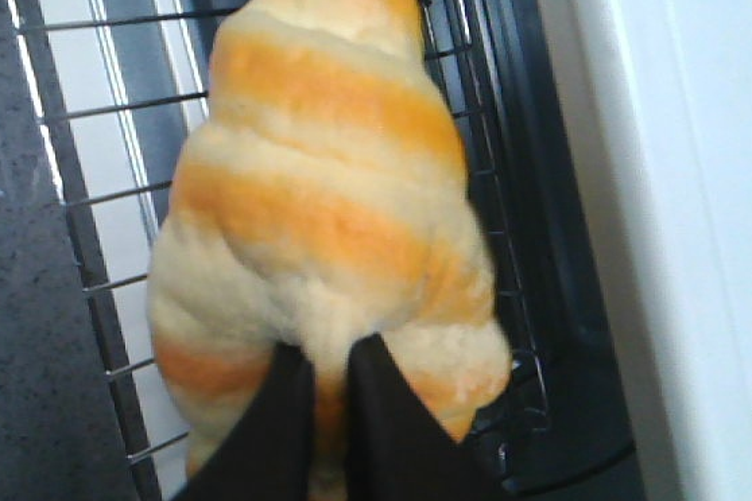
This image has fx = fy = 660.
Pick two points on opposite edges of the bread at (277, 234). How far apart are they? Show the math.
True size ≈ 6.4 cm
Endpoints: (152, 266), (467, 188)
Size in pixels = √((467 - 152)² + (266 - 188)²) = 325 px
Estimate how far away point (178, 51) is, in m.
0.24
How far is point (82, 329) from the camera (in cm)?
24.3
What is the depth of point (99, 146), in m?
0.22
